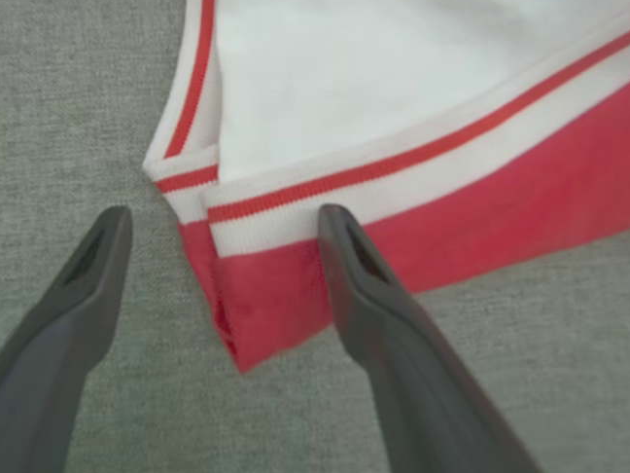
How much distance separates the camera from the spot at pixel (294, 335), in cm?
Roughly 12.2 cm

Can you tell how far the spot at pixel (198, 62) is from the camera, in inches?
Roughly 4.7 in

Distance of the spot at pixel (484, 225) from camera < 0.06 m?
No

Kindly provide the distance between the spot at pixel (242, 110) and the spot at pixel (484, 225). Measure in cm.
Roughly 6.8 cm

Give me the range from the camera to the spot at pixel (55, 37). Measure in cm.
Roughly 11.4 cm

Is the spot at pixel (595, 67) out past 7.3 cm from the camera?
Yes

